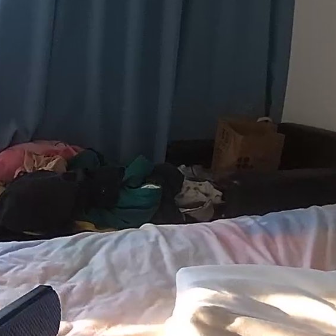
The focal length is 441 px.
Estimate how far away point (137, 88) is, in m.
1.84
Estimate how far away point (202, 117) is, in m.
2.03
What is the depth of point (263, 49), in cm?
209.6
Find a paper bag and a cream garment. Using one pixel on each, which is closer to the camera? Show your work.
Paper bag: at (247, 145), depth ≈ 184.4 cm
Cream garment: at (270, 325), depth ≈ 52.2 cm
Comparison: 52.2 < 184.4
Answer: cream garment
